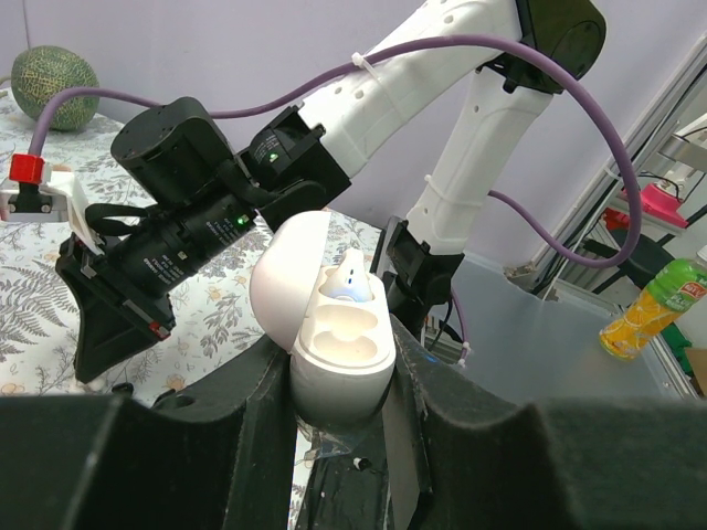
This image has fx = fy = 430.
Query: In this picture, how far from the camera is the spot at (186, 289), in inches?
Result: 20.6 in
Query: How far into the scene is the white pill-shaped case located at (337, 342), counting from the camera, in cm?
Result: 9.8 cm
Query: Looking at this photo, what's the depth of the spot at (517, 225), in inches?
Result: 31.5 in
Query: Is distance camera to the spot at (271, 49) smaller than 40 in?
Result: yes
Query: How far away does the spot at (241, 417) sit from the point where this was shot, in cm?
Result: 6.1 cm
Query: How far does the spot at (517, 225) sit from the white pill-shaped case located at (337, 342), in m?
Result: 0.778 m
